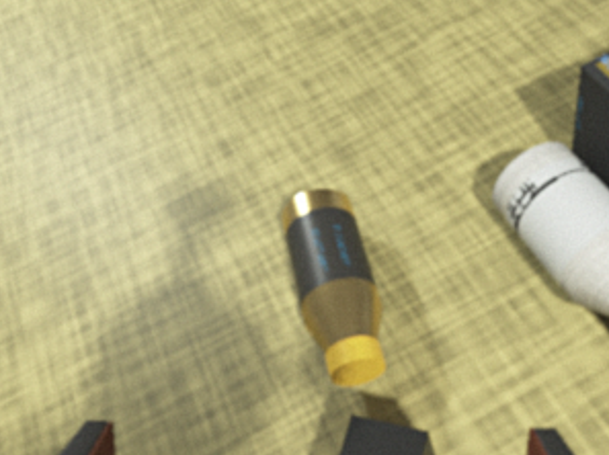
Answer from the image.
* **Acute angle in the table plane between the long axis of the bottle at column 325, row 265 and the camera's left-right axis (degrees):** 79
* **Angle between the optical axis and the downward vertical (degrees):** 39
